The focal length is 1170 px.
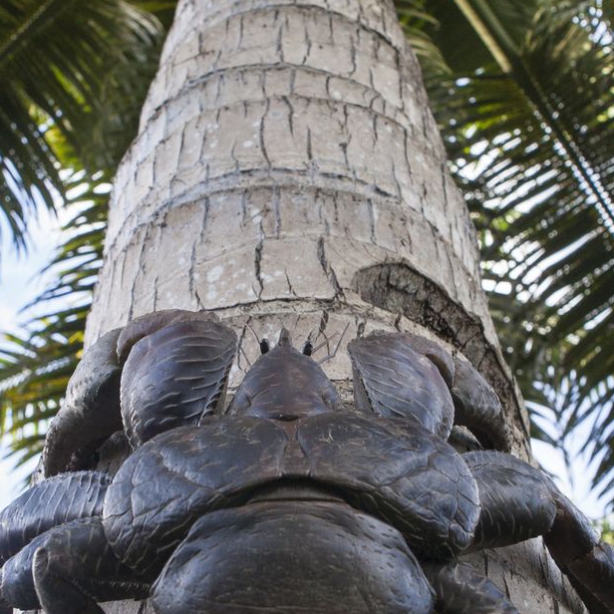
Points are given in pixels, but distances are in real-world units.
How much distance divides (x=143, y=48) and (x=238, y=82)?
119 inches

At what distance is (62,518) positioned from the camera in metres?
1.28

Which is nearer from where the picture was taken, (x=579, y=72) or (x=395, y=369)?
(x=395, y=369)

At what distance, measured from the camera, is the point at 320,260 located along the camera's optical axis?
5.82 ft

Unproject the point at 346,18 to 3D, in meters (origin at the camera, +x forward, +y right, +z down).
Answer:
(2.56, 0.09, -0.63)

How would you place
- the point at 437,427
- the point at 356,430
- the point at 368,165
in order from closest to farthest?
the point at 356,430 < the point at 437,427 < the point at 368,165

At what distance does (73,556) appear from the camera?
3.61ft

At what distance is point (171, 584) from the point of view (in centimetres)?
96

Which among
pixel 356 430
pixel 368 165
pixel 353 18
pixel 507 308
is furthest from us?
pixel 507 308

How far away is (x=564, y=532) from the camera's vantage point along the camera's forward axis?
137 centimetres

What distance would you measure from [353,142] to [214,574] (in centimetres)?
130

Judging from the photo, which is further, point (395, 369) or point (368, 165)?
point (368, 165)

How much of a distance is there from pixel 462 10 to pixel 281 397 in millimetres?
4482

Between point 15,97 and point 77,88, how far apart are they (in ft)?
1.13

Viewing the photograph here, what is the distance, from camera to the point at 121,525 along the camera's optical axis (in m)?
1.07

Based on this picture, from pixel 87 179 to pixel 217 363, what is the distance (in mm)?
4303

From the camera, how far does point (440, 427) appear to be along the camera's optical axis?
1.32 meters

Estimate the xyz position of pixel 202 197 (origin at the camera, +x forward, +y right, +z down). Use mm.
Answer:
(1966, -175, -183)

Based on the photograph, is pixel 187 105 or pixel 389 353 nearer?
pixel 389 353

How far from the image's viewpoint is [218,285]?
1.73m

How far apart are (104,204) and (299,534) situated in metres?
4.54

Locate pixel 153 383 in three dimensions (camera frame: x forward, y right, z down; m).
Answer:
(1.30, -0.17, 0.08)

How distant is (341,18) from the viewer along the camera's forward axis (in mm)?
2548
